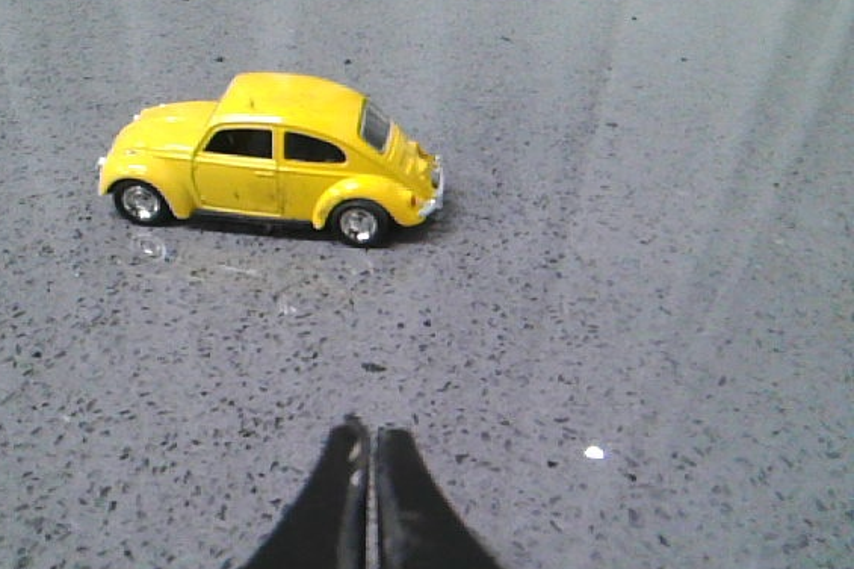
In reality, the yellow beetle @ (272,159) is 1.9 inches wide.
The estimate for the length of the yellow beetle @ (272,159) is 4.2 inches.
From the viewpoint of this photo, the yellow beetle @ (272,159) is 8.7 inches away.
